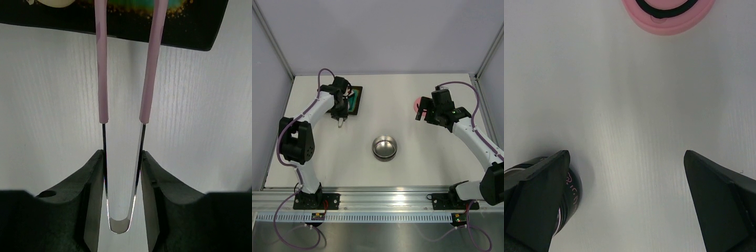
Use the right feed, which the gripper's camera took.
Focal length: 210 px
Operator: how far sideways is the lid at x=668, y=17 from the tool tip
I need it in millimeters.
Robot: right: 51 mm
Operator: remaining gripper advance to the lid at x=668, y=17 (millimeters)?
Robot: 181 mm
